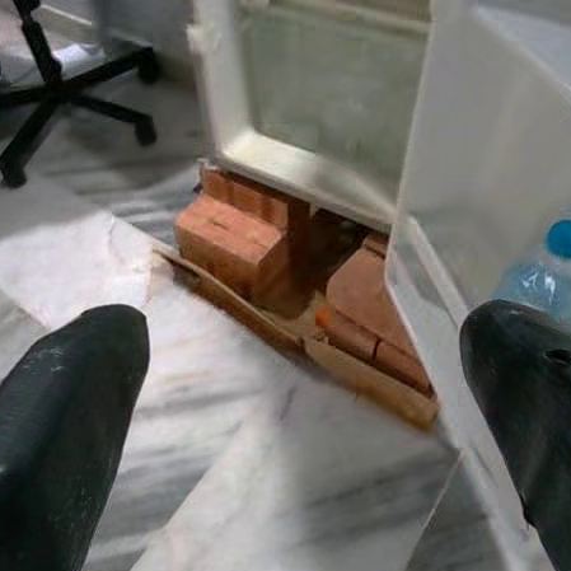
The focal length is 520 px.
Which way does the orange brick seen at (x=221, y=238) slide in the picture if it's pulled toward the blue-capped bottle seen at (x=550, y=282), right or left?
right
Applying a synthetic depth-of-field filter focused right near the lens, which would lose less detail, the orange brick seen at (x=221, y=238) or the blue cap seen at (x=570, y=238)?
the blue cap
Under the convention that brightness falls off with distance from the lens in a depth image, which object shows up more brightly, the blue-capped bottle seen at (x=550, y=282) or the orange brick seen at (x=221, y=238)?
the blue-capped bottle
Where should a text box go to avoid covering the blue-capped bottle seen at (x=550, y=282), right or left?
left
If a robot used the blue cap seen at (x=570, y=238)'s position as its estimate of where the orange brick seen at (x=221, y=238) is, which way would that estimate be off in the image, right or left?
right
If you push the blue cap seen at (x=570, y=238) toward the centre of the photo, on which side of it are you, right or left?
right
